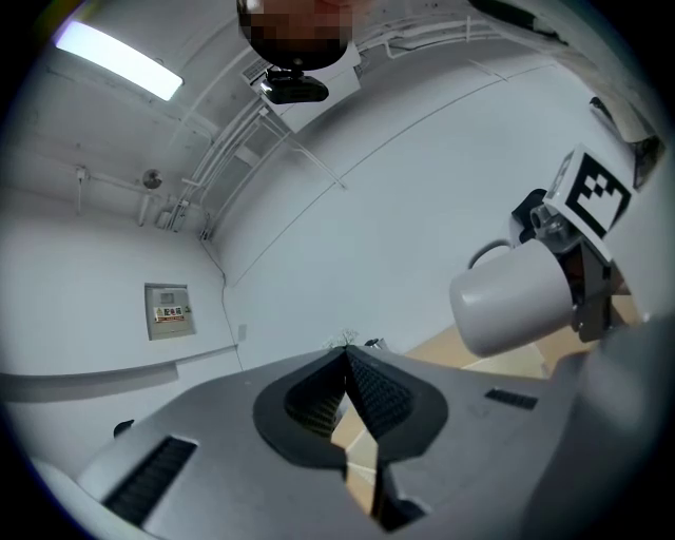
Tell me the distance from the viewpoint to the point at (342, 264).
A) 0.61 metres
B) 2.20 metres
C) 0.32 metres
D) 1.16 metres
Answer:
D) 1.16 metres
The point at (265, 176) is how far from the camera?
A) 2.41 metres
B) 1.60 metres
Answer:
B) 1.60 metres
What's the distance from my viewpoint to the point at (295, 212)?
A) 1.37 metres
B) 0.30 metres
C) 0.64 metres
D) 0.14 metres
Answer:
A) 1.37 metres
